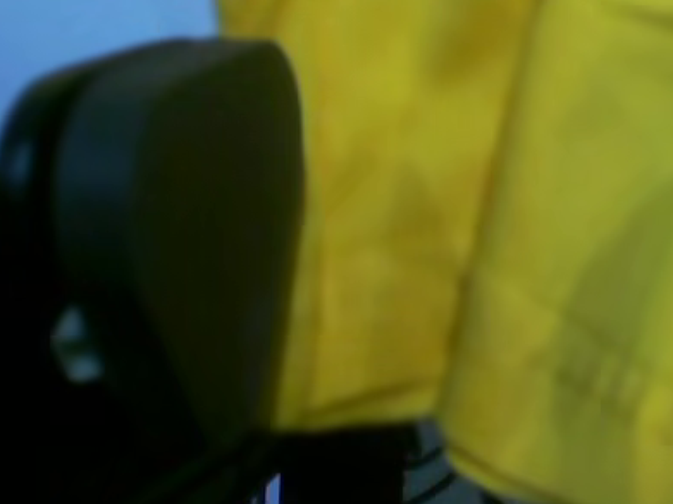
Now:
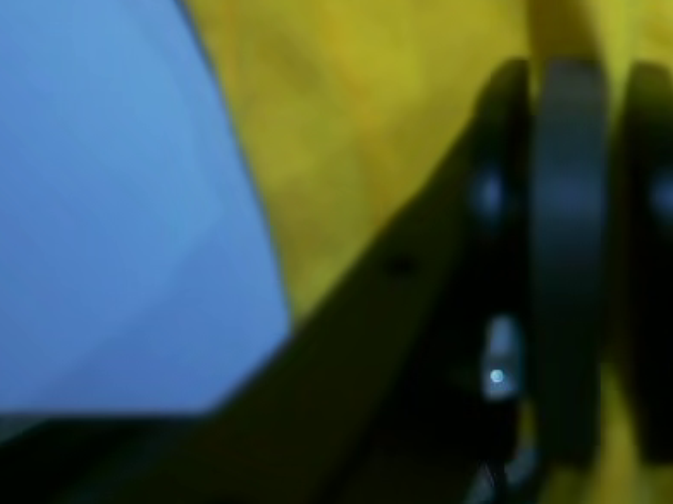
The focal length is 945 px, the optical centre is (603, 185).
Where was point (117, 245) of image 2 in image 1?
hidden
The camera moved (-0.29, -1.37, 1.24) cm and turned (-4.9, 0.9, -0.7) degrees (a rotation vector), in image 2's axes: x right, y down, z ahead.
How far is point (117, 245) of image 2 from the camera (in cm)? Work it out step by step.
In image 1: hidden, so can't triangulate
Estimated depth ≈ 11.7 cm
